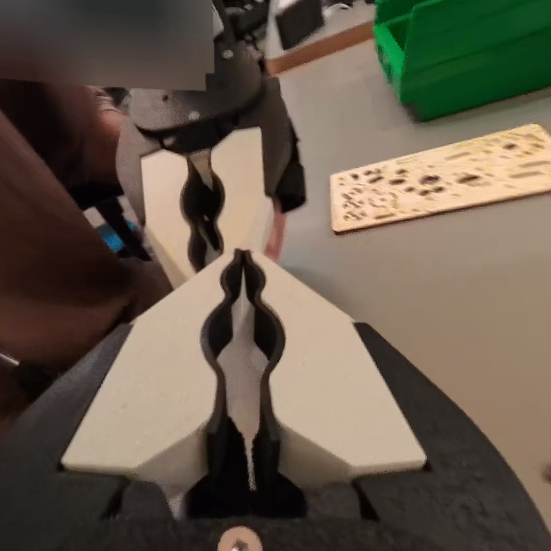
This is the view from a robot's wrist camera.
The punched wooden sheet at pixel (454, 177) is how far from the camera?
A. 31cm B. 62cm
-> A
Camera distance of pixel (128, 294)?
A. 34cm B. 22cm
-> A
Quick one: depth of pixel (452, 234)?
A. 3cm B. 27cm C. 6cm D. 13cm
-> B
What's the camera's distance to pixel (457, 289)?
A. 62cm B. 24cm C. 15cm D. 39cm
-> B
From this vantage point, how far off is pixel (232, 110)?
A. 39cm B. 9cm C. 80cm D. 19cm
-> D
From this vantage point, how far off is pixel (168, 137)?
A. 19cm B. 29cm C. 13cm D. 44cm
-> A
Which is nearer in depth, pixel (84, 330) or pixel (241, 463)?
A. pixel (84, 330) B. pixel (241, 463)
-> B
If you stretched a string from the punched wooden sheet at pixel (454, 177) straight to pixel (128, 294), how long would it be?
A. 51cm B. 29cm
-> B
